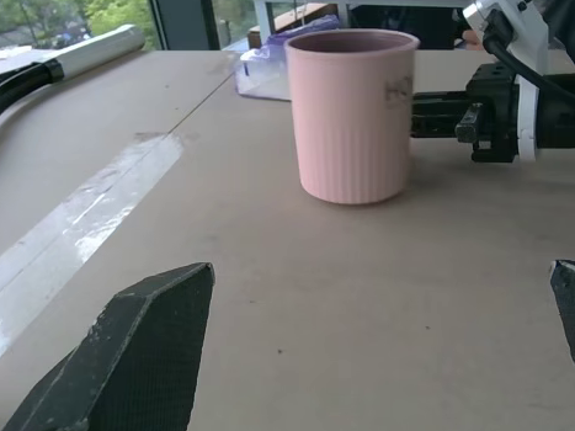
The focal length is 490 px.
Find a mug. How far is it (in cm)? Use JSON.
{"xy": [351, 112], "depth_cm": 28.3}
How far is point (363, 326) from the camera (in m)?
0.233
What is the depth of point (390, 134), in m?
0.297
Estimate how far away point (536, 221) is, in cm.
30.4
